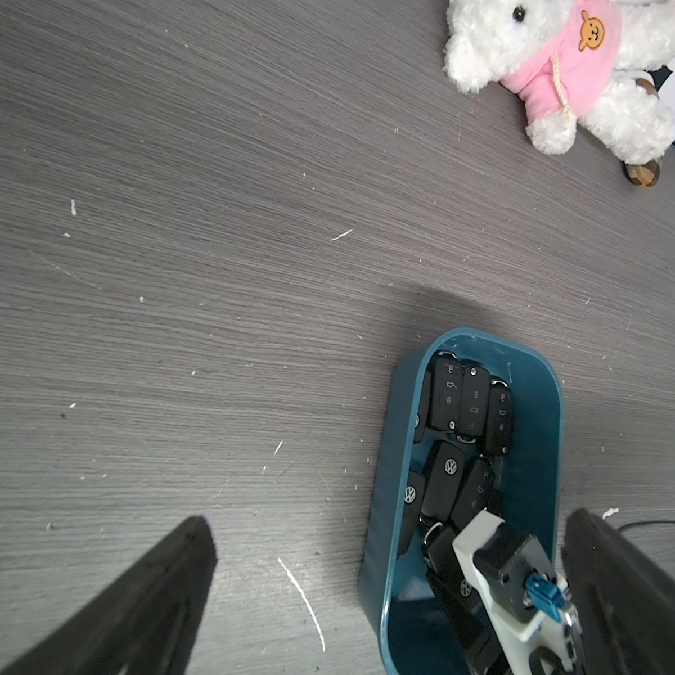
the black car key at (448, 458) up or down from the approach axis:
down
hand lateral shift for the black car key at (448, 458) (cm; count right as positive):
6
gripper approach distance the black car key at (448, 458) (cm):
19
